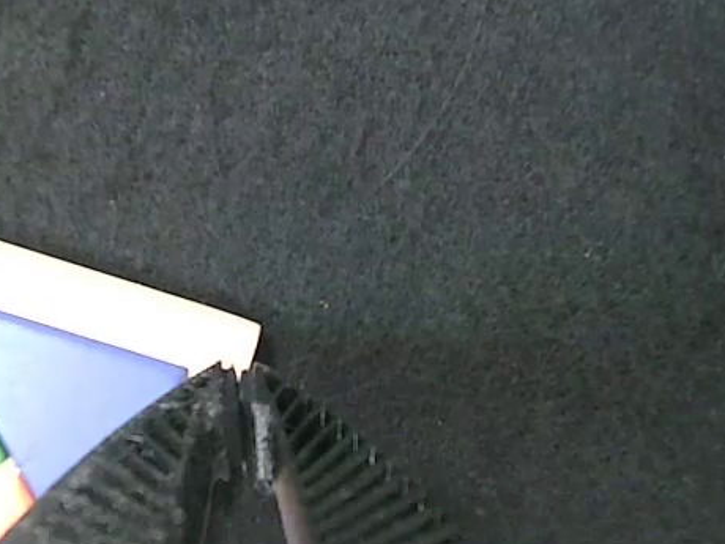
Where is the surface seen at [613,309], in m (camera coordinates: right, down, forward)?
(0.047, 0.007, 0.141)

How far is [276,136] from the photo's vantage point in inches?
5.21

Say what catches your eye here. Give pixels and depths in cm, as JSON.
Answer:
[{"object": "tray", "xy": [40, 283], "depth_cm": 12.5}]

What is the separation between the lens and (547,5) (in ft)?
0.442

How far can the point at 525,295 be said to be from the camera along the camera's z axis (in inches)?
5.47

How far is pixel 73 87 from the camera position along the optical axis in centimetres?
12.8

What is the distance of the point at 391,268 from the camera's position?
0.136 metres

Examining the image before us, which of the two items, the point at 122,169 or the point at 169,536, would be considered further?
the point at 122,169

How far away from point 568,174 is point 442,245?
0.087ft

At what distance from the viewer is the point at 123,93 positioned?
12.9cm

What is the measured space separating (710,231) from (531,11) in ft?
0.173

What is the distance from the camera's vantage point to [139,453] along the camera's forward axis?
0.102m

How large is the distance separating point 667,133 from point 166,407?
0.103m

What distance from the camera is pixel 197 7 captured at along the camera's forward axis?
0.424 ft

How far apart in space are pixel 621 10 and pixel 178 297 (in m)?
0.096

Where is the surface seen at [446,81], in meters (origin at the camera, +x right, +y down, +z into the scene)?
(0.015, -0.035, 0.134)

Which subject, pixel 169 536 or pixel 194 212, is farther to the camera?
pixel 194 212

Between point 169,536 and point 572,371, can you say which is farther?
point 572,371
